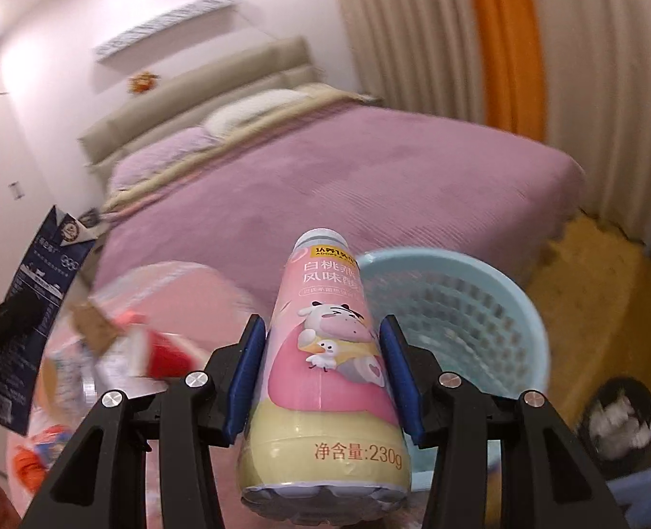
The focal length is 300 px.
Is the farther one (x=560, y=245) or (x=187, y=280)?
(x=560, y=245)

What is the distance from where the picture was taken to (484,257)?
612mm

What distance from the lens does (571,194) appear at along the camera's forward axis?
79.7cm

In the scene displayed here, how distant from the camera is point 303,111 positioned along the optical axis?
159.6 cm

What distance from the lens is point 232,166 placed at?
1409 mm

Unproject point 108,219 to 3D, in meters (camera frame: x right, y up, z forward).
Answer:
(-1.214, 0.239, 1.313)

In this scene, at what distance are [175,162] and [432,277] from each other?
156.0 centimetres

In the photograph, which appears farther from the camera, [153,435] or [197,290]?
[197,290]

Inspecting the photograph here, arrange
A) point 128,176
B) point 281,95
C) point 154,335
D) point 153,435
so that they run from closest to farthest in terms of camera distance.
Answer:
point 153,435 → point 154,335 → point 128,176 → point 281,95

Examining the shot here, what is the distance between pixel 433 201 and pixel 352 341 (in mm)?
710

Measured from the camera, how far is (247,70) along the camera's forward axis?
1814 mm

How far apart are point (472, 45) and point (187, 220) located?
176.2 cm

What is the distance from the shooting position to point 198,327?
1.081 feet

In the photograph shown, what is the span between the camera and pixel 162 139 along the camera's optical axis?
1.692 meters

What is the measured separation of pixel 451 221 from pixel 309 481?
26.83 inches

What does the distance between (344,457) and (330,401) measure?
0.056 ft

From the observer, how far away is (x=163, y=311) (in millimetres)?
365

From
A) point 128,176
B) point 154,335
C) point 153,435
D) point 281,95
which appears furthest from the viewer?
point 281,95

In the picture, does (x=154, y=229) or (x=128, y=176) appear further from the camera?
(x=128, y=176)

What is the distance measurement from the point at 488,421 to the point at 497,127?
1.919 meters

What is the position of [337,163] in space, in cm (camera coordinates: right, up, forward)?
(4.6, 37.5, 105.9)

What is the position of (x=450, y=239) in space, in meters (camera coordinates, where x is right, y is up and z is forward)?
(0.275, 0.053, 0.611)

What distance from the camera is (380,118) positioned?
136.8cm
